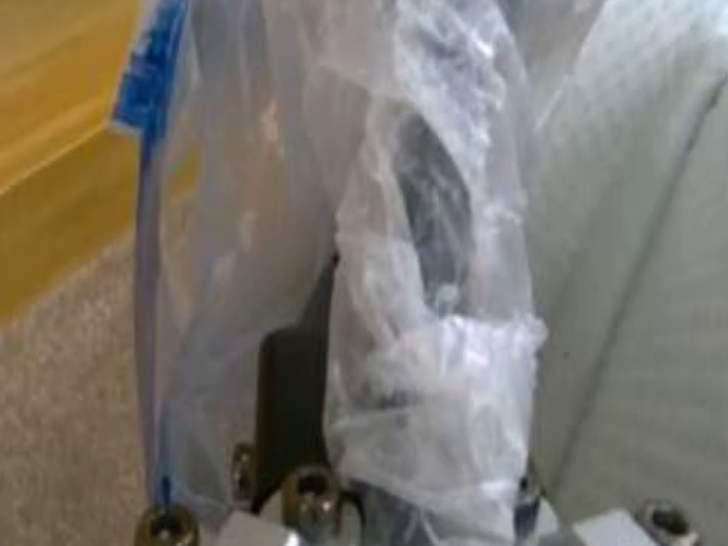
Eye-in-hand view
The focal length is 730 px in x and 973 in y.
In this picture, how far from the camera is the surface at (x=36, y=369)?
approximately 43.0 centimetres
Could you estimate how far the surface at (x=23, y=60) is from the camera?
approximately 42.7 centimetres
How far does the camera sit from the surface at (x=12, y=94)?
approximately 41.2 centimetres
